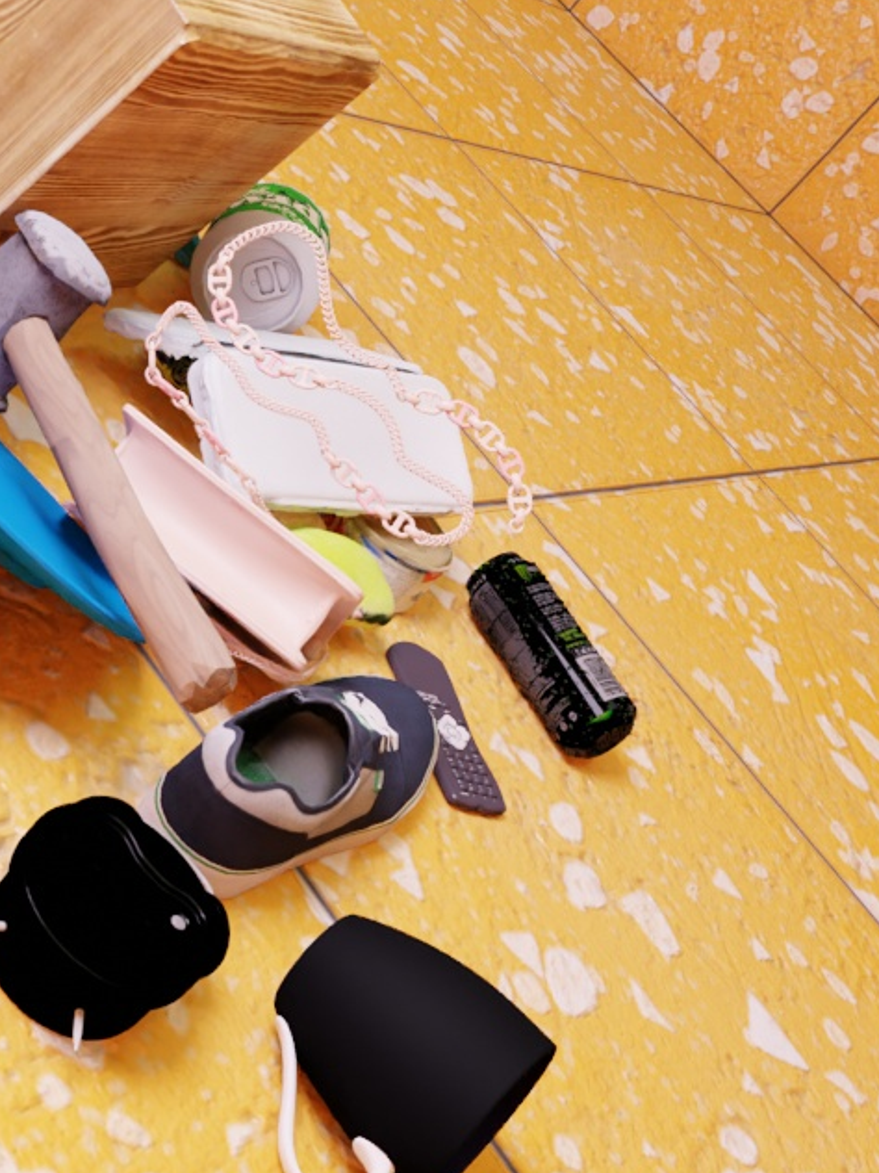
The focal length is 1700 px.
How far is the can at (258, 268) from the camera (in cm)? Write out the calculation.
Edge pixels: (260, 182), (260, 330)
Physical span across the line of sight ≈ 10.1 cm
Span in pixels = 330 − 182 = 148 px
Depth = focal length × physical span / span in pixels = 1700 × 10.1 / 148 = 116.0 cm
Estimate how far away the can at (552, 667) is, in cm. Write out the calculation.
Edge pixels: (486, 561), (612, 749)
Physical span across the line of sight ≈ 14.2 cm
Span in pixels = √((612 − 486)² + (749 − 561)²) = 226 px
Depth = focal length × physical span / span in pixels = 1700 × 14.2 / 226 = 106.8 cm
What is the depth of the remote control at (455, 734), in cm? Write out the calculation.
Edge pixels: (404, 642), (481, 815)
Physical span across the line of sight ≈ 10.9 cm
Span in pixels = √((481 − 404)² + (815 − 642)²) = 189 px
Depth = focal length × physical span / span in pixels = 1700 × 10.9 / 189 = 98.0 cm
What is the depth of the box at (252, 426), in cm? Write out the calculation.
Edge pixels: (106, 325), (435, 378)
Physical span across the line of sight ≈ 20.0 cm
Span in pixels = √((435 − 106)² + (378 − 325)²) = 333 px
Depth = focal length × physical span / span in pixels = 1700 × 20.0 / 333 = 102.1 cm
